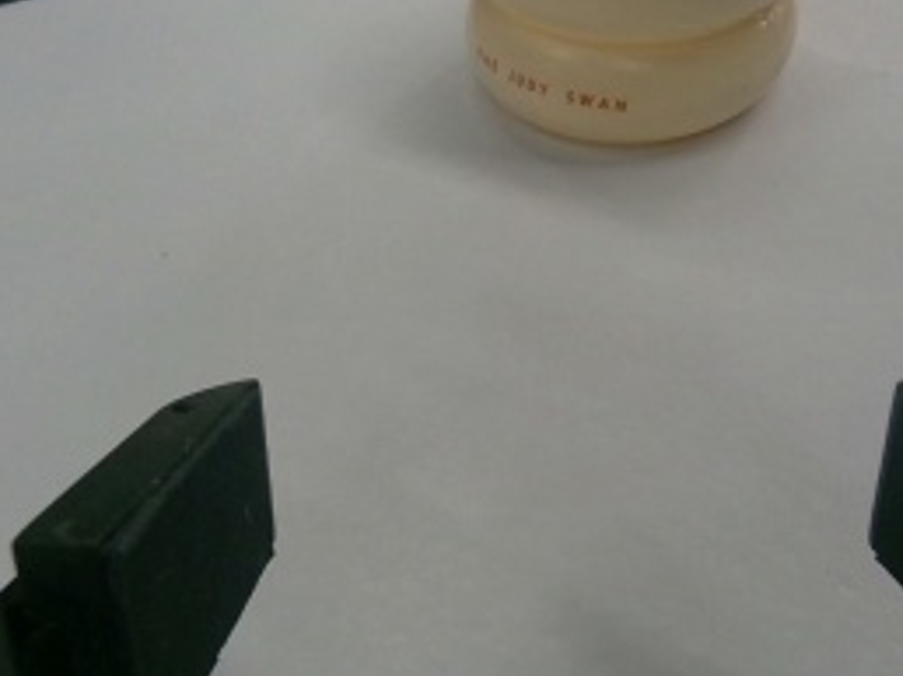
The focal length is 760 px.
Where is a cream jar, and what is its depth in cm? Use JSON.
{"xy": [628, 54], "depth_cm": 20.5}
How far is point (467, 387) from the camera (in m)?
0.185
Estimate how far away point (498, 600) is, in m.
0.153
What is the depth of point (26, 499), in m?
0.175
